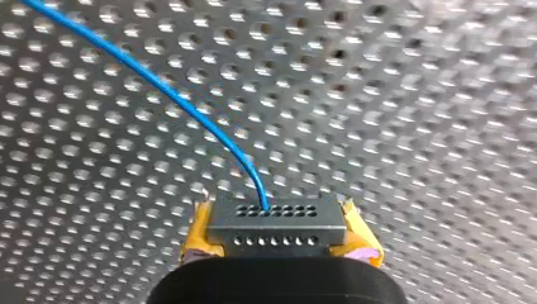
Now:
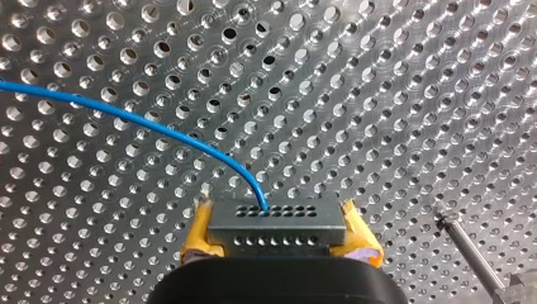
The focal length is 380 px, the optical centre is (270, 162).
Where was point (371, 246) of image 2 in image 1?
on the gripper
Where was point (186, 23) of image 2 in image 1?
out of view
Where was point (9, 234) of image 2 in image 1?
[176, 176]
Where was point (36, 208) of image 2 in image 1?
[212, 149]
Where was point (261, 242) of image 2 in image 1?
moved
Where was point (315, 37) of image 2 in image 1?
out of view
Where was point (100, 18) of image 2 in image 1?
out of view
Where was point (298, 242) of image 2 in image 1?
moved
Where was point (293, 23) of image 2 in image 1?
out of view
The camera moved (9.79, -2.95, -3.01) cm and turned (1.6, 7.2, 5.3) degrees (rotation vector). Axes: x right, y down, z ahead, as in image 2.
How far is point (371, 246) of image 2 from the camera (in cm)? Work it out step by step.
In image 1: it moves with the camera, so can't triangulate
Depth by eye ≈ 11.3 cm
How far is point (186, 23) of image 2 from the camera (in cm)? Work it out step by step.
In image 1: out of view, so can't triangulate
Depth by eye ≈ 21.6 cm
